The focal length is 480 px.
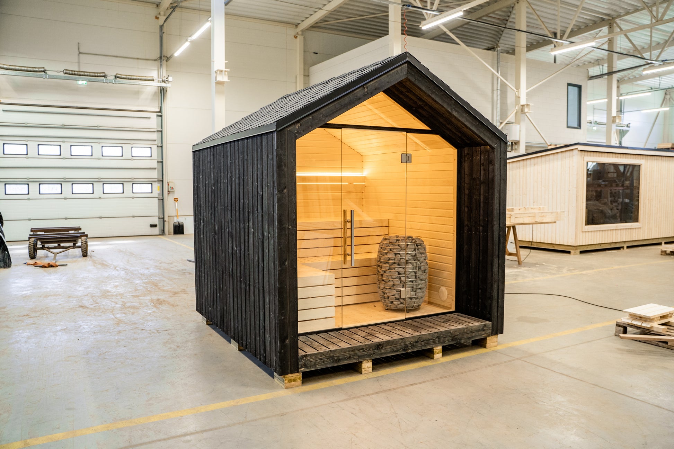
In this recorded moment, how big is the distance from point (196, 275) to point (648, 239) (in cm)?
1471

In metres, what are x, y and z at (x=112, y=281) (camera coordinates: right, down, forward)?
(-4.71, 1.21, 10.14)

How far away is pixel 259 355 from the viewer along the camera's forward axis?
4.98 m

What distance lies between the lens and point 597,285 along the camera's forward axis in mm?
9484

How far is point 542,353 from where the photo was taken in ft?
18.5

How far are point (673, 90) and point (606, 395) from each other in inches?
1559

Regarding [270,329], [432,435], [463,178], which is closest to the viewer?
[432,435]

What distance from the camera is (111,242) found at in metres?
17.8

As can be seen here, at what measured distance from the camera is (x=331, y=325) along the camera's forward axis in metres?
5.54

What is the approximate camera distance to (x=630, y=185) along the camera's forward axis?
14.6 m

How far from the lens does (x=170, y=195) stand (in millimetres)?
20453

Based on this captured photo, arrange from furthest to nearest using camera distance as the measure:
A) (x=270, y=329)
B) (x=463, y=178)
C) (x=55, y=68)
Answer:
(x=55, y=68), (x=463, y=178), (x=270, y=329)

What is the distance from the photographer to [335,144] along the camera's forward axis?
17.6ft

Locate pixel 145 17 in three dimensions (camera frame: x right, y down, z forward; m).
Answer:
(-7.78, -8.42, 19.67)

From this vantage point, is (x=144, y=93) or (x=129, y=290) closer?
(x=129, y=290)

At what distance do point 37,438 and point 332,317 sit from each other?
296 centimetres

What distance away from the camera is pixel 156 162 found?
20.3 meters

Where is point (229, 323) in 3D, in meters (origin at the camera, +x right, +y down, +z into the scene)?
(-1.30, 1.19, 5.84)

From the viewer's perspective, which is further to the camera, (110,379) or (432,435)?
(110,379)

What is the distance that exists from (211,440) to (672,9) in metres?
24.4

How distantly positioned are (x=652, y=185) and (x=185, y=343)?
15.2 meters

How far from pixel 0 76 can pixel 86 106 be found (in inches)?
113

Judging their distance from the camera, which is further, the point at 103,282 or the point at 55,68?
the point at 55,68
